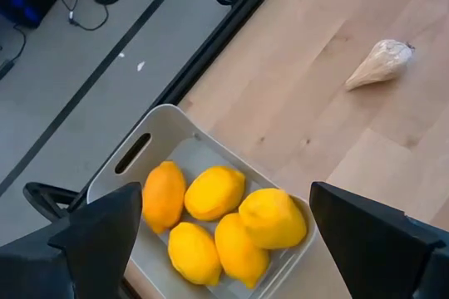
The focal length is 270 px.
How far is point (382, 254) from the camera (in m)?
0.07
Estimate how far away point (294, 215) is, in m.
0.21
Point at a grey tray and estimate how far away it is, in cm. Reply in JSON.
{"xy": [180, 144], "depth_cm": 34.3}
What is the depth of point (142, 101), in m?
1.43
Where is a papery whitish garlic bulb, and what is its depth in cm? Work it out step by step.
Position in the image: (383, 66)
Edges: (366, 57), (393, 78)
Span in pixels = √((393 − 366)² + (78 − 57)²) = 34 px
Physical span ≈ 3.5 cm
Depth = focal length × physical span ÷ span in pixels = 270 × 3.5 ÷ 34 = 27.8 cm
